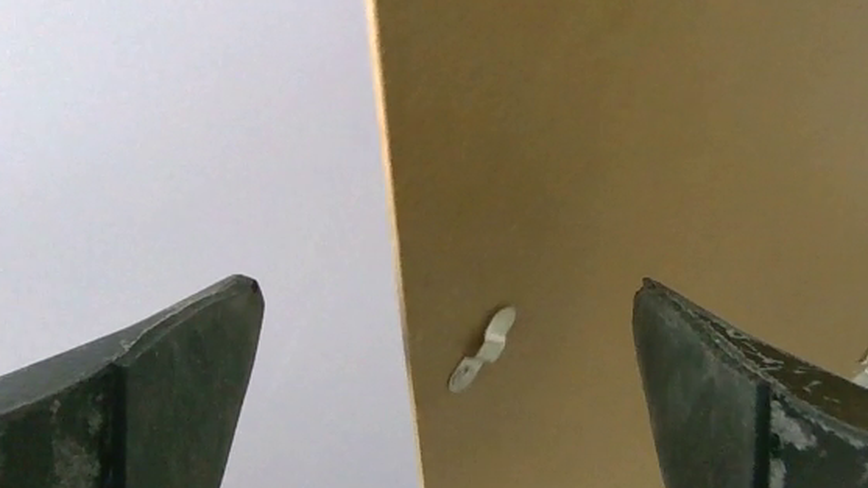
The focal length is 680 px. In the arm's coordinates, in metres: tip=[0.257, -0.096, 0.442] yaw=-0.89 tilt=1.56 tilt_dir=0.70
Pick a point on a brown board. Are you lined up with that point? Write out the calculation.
Brown board: at (712, 111)
Going straight down, the gripper lands at: (511, 317)
Offset right in the image ≈ 0.048 m
Offset up in the image ≈ 0.043 m
Image right, in the arm's axes = (cos(yaw), sin(yaw)) = (cos(-0.89), sin(-0.89)) = (0.629, -0.777)
Image up, in the arm's axes = (-sin(yaw), cos(yaw)) = (0.777, 0.629)
Move = offset right * image right + offset up * image up = 0.048 * (0.629, -0.777) + 0.043 * (0.777, 0.629) = (0.064, -0.010) m
New position = tip + move = (0.257, -0.096) + (0.064, -0.010) = (0.321, -0.106) m
Distance to move = sqrt(0.064^2 + (-0.010)^2) = 0.065 m
Lined up (within 0.02 m)? 0.065 >= 0.02, so no
